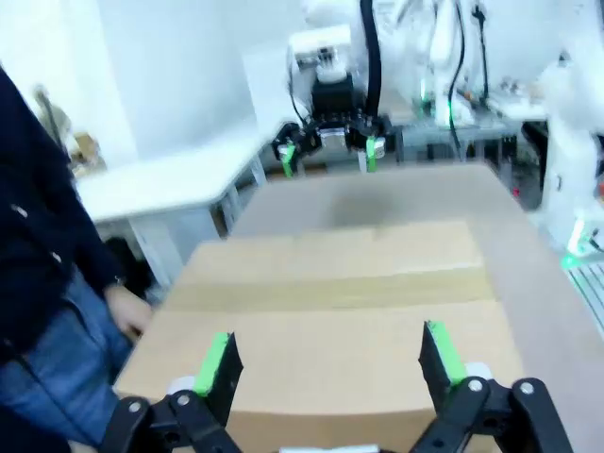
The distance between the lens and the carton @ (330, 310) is 31.1 cm.
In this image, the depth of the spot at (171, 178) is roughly 116.8 cm.
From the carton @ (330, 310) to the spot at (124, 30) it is 177.9 cm.
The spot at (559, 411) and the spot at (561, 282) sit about 21.0 cm from each other.
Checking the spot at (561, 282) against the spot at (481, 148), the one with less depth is the spot at (561, 282).
